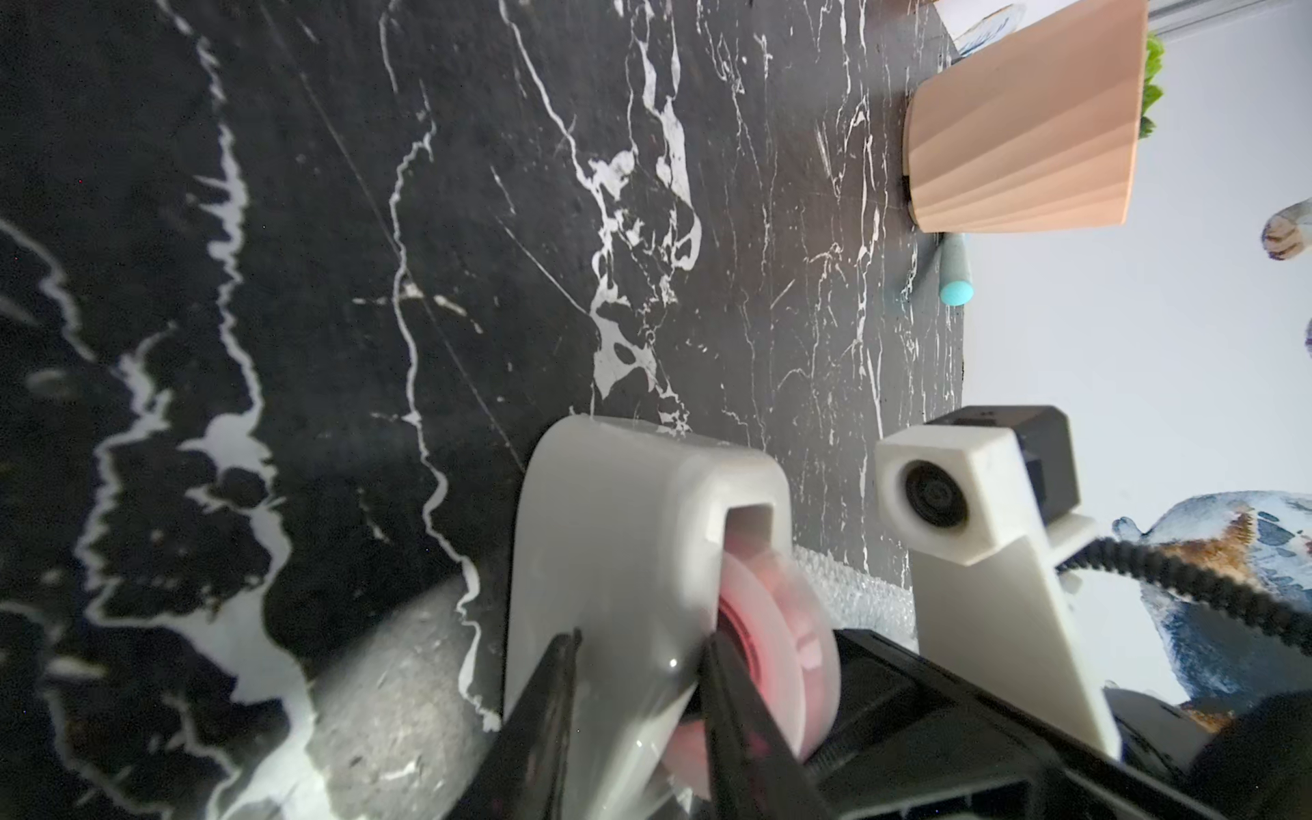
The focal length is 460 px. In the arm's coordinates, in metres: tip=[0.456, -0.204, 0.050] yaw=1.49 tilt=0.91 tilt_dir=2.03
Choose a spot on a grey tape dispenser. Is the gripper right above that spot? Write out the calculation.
Grey tape dispenser: pixel (639, 540)
Spot straight below the gripper: (640, 659)
Offset right in the picture: about -0.004 m
Offset up in the picture: about 0.026 m
Picture right, in the arm's axes = (cos(yaw), sin(yaw)) = (cos(1.49), sin(1.49)) = (0.081, 0.997)
Picture up, in the arm's axes = (-sin(yaw), cos(yaw)) = (-0.997, 0.081)
Move = offset right * picture right + offset up * picture up = -0.004 * (0.081, 0.997) + 0.026 * (-0.997, 0.081) = (-0.026, -0.002) m
New position = tip + move = (0.456, -0.204) + (-0.026, -0.002) = (0.430, -0.206) m
Distance to move = sqrt((-0.026)^2 + (-0.002)^2) = 0.026 m
Lined up (within 0.02 m)? 0.026 >= 0.02, so no
